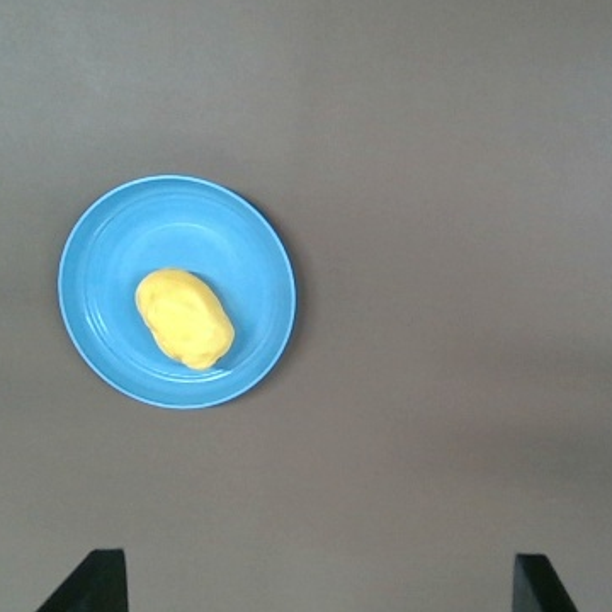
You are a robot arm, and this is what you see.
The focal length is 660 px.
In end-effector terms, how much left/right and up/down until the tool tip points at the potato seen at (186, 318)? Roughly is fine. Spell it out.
Five inches left and one inch up.
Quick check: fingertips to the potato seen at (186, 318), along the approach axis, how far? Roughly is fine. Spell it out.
Fifteen inches.
